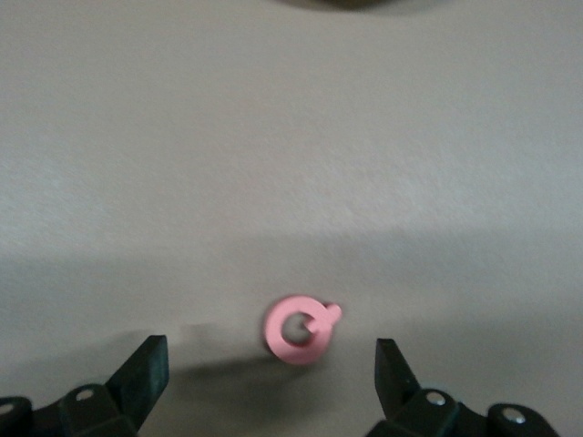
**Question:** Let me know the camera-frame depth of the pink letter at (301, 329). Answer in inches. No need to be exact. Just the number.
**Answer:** 7

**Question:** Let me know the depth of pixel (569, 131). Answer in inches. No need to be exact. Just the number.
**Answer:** 9

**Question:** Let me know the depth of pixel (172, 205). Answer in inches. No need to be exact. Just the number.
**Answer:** 7

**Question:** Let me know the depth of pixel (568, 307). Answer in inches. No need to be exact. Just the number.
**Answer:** 8

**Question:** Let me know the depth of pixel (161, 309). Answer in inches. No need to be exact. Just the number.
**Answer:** 7

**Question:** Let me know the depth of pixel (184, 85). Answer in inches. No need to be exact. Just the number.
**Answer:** 7

